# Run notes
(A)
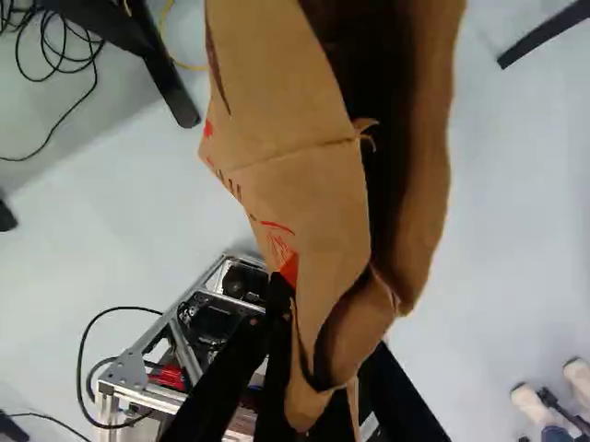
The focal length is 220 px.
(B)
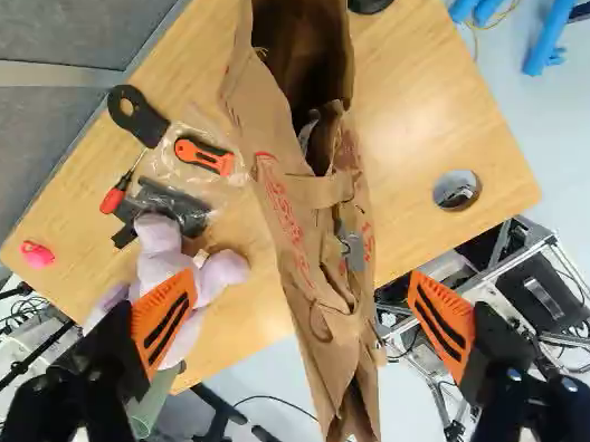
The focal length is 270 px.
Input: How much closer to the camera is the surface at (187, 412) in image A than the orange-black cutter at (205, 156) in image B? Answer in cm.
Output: 40 centimetres
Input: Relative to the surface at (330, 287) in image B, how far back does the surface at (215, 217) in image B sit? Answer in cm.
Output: 34 centimetres
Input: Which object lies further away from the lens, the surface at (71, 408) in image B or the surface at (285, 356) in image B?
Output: The surface at (285, 356) in image B
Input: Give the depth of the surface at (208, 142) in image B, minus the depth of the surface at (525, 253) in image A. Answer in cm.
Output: -33 centimetres
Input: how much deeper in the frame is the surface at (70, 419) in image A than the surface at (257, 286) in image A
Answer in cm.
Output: 39 centimetres
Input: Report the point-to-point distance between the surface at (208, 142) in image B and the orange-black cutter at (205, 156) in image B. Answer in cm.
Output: 3 centimetres
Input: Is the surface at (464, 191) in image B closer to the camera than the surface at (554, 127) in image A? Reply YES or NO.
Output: NO
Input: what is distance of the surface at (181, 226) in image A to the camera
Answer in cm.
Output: 82 centimetres
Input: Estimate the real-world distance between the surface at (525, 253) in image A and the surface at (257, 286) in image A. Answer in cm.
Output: 100 centimetres
